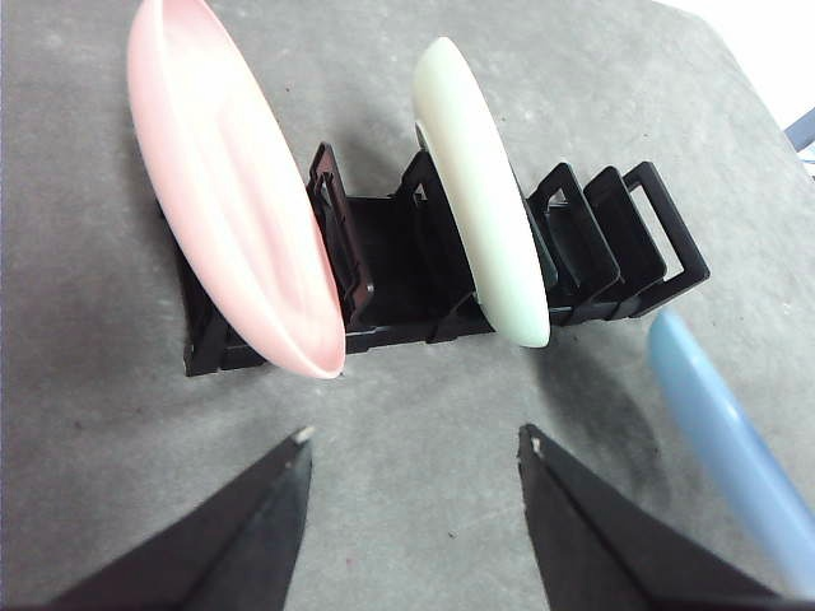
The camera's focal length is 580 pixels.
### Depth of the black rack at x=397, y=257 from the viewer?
approximately 42.1 cm

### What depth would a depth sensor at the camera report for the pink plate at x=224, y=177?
approximately 30.1 cm

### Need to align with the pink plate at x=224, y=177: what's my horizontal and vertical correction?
left 10.1 cm and up 2.8 cm

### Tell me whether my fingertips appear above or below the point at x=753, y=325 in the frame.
below

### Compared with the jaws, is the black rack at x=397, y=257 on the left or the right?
left

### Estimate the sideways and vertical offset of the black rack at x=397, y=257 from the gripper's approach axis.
left 1.5 cm and down 4.3 cm

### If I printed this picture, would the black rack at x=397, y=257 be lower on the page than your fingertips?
no

